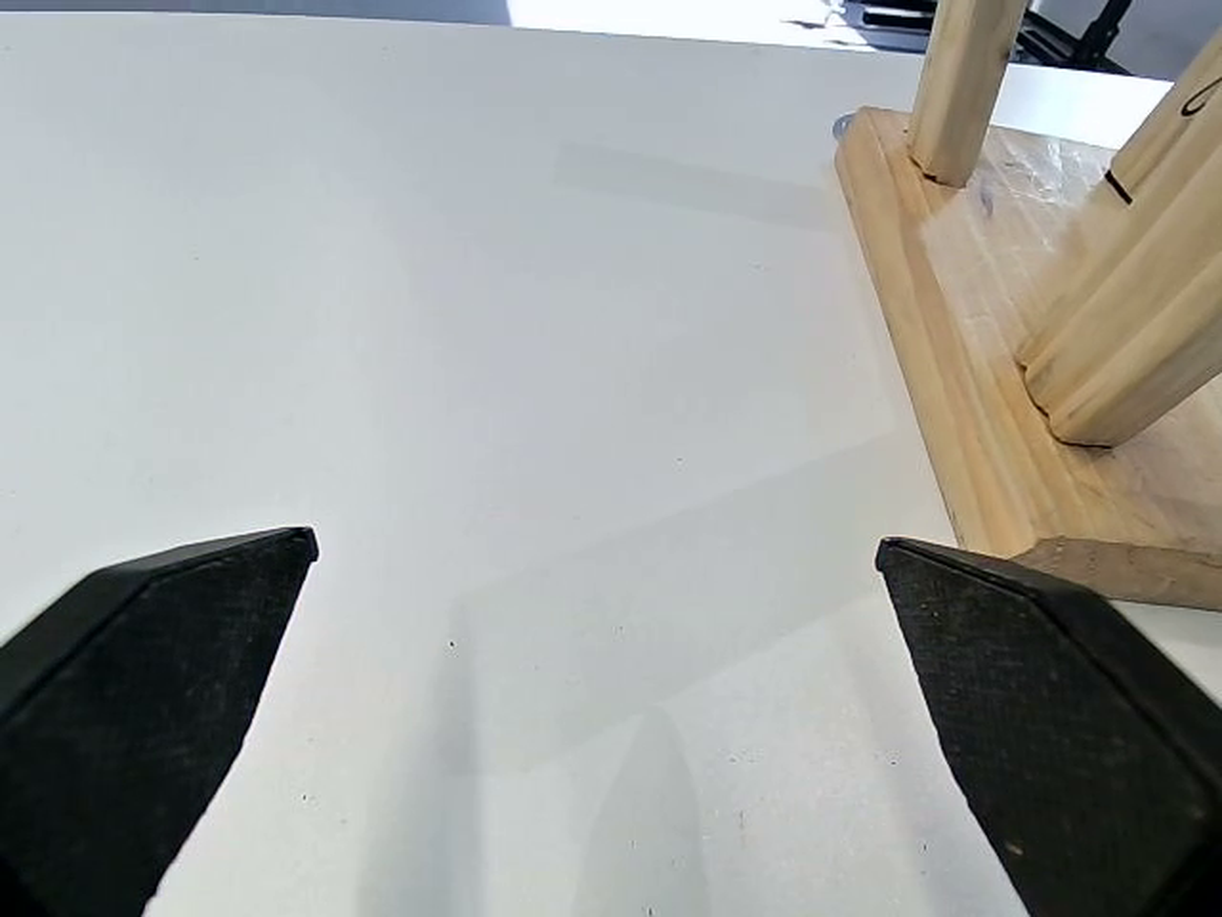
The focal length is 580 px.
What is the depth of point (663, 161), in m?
0.273
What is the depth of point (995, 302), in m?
0.188
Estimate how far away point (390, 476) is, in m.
0.160
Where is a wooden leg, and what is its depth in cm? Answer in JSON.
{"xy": [974, 29], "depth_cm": 19.2}
